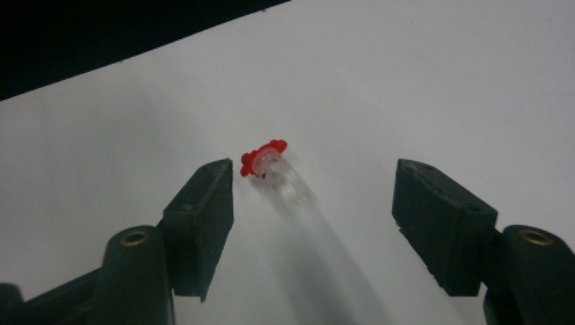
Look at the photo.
Depth-wise, the spot at pixel x=330, y=72 exceeds the spot at pixel x=266, y=209 by 5.4 centimeters.
The distance from the camera to the spot at pixel x=366, y=263 comes out to 12.8 centimeters.
Looking through the camera, the spot at pixel x=346, y=290 is about 12.2 centimeters away.
The camera's distance to the spot at pixel x=54, y=132 is greater than its distance to the spot at pixel x=124, y=197 by 3.3 centimeters.
The distance from the camera to the spot at pixel x=256, y=132 comes out to 17.6 centimeters.
